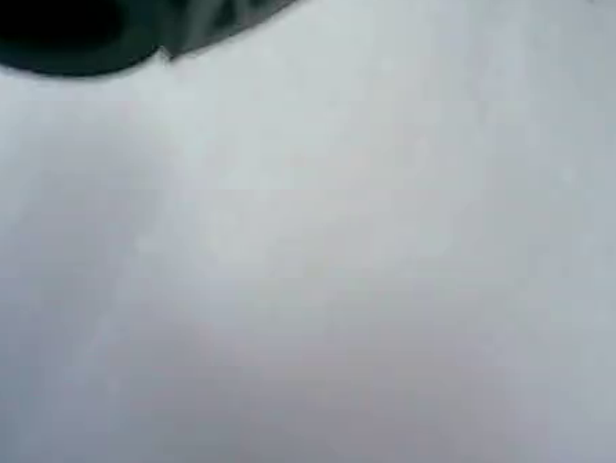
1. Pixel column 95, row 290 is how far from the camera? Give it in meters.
~0.180 meters
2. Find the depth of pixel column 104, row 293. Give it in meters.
~0.180 meters
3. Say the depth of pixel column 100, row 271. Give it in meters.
~0.177 meters
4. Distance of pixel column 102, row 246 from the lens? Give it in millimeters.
~174 millimeters
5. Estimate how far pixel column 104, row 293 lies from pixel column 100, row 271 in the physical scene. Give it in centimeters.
~0.7 centimeters
